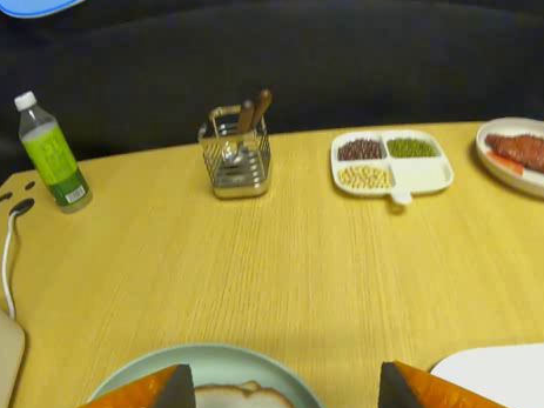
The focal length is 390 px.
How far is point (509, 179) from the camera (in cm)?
44.4
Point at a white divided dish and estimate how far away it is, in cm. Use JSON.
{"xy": [417, 173], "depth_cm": 47.8}
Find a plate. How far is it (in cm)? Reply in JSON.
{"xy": [528, 181], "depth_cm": 42.0}
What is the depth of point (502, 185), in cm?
47.2
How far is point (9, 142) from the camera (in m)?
0.677
